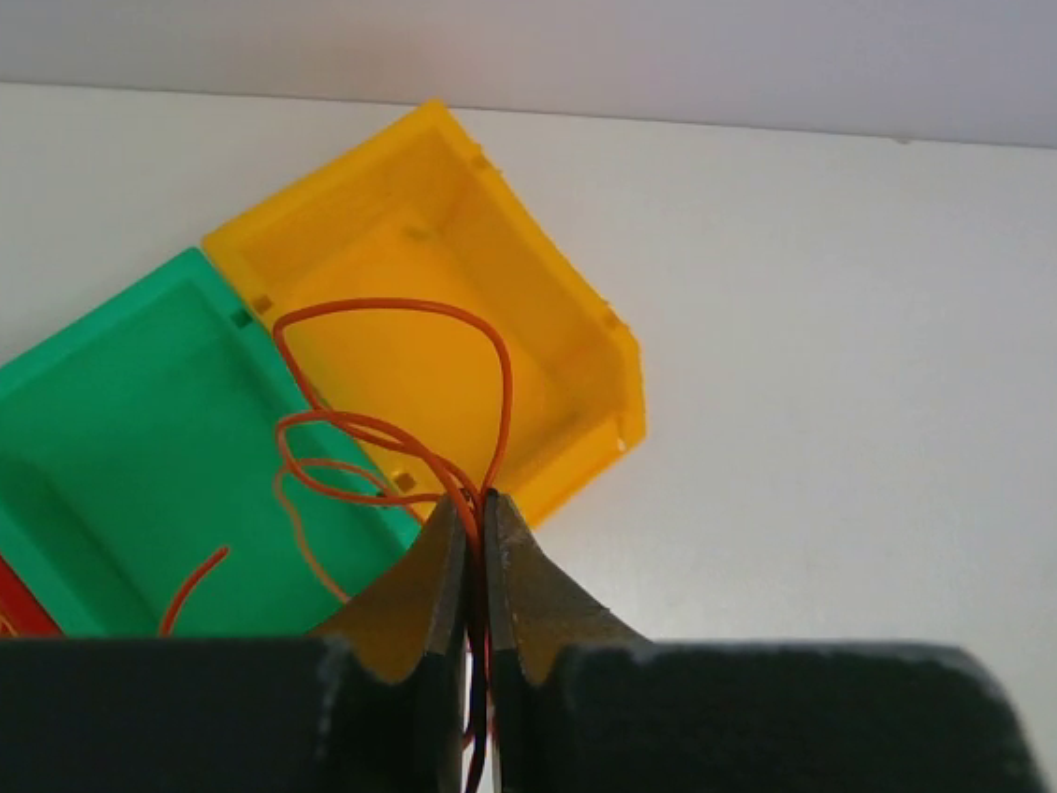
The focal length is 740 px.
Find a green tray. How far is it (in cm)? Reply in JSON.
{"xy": [113, 455], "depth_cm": 33.4}
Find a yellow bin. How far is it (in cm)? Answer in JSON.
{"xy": [412, 217], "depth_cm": 37.3}
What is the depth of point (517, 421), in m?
0.38
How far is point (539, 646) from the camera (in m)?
0.07
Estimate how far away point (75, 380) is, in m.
0.28
